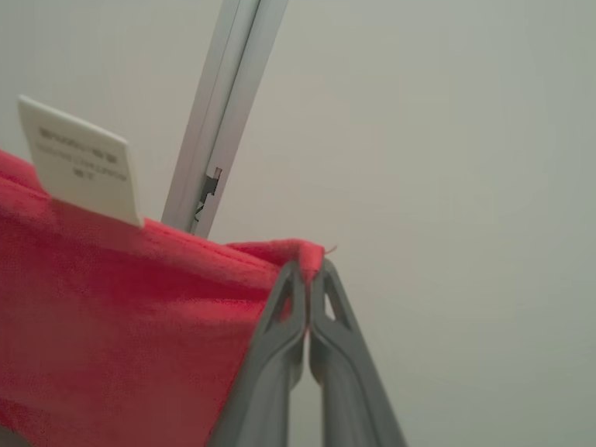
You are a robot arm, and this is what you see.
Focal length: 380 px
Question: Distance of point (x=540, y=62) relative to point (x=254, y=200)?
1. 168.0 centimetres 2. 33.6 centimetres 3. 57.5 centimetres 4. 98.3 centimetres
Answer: 2. 33.6 centimetres

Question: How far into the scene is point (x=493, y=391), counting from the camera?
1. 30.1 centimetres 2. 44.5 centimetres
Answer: 2. 44.5 centimetres

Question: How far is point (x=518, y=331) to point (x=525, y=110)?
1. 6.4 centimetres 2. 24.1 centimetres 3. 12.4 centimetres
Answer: 2. 24.1 centimetres

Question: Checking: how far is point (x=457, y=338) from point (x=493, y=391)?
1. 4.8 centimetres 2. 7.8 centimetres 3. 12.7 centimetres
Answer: 2. 7.8 centimetres

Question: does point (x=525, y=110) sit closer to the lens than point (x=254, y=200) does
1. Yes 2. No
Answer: 1. Yes

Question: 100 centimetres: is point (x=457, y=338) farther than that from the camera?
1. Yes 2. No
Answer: 2. No

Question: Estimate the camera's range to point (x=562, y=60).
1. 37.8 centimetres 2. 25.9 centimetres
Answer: 1. 37.8 centimetres

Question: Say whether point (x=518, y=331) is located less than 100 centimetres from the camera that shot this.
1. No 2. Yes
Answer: 2. Yes

